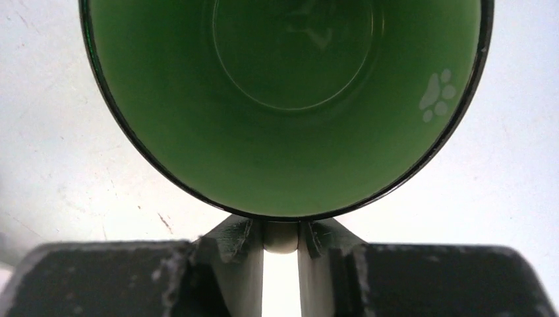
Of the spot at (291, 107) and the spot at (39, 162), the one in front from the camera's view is the spot at (291, 107).
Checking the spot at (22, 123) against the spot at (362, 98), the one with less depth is the spot at (362, 98).
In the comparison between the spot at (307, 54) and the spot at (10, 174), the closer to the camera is the spot at (307, 54).
